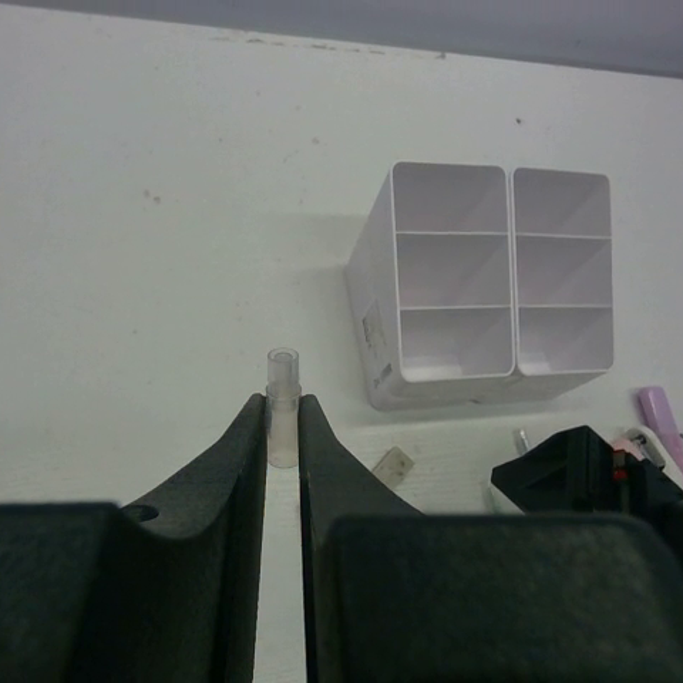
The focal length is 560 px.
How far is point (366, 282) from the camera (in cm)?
45.0
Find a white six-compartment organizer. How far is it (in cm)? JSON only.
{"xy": [478, 271], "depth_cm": 44.9}
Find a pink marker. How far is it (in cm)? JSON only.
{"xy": [652, 399], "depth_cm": 50.4}
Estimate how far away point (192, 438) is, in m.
0.413
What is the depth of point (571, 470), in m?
0.317
